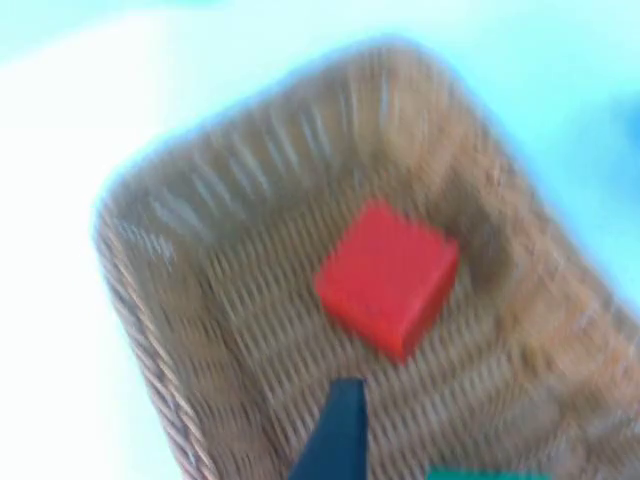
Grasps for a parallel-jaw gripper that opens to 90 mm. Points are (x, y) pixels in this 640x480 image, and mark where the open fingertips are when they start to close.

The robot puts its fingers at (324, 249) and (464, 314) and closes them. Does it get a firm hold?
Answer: Yes

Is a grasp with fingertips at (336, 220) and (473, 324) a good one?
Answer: Yes

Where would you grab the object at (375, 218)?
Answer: [[328, 252], [451, 326]]

